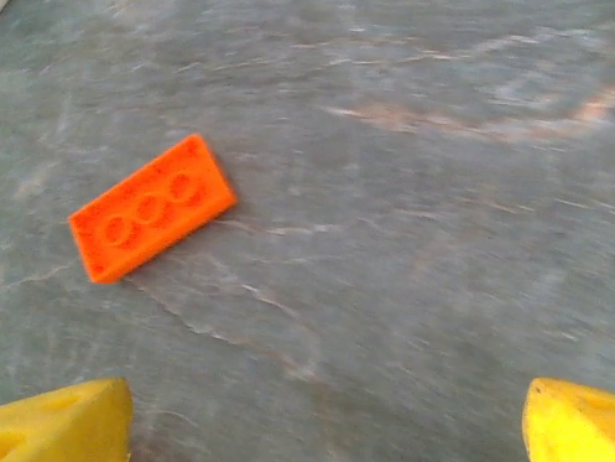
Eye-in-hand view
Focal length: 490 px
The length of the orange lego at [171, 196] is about 66 mm.
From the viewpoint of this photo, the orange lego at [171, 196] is 191 mm away.
